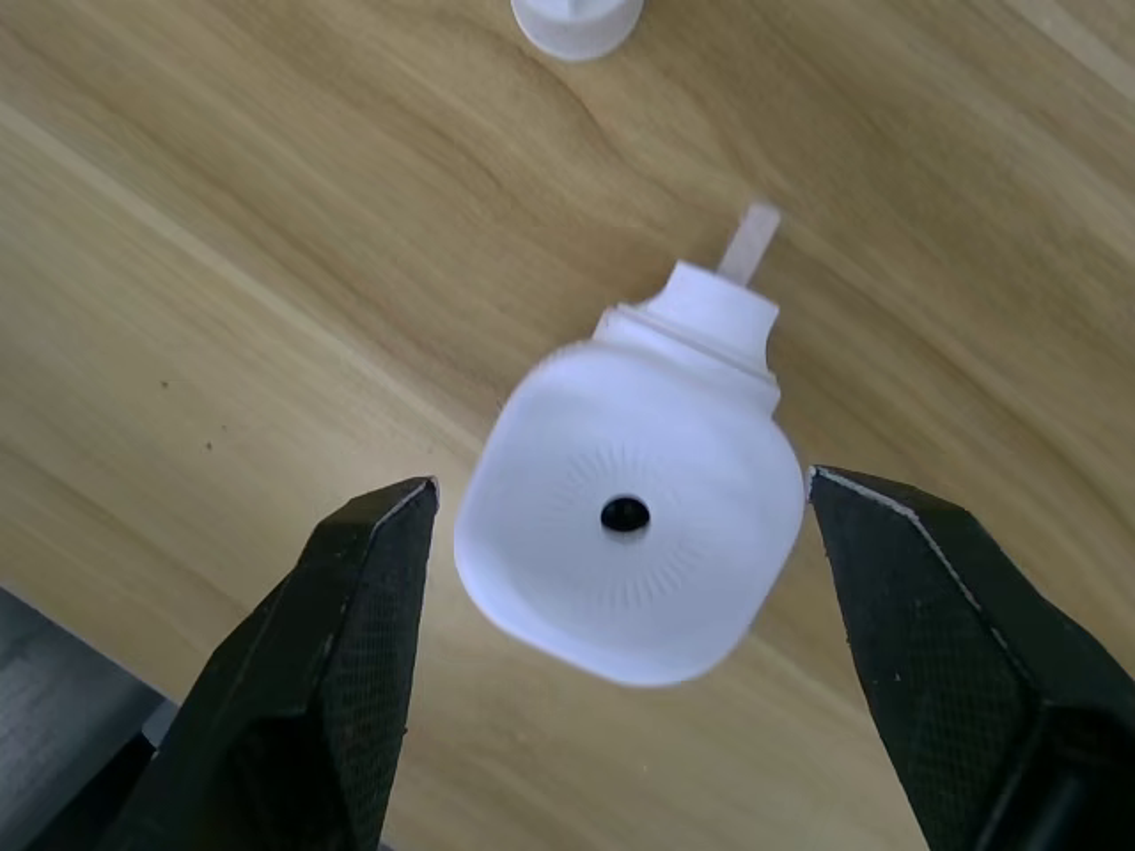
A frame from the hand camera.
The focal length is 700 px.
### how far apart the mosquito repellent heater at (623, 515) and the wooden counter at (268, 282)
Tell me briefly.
Estimated: 9 centimeters.

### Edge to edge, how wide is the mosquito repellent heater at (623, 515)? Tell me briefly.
4 centimeters

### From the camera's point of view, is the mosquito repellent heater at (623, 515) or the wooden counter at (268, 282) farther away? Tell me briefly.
I'd go with the wooden counter.

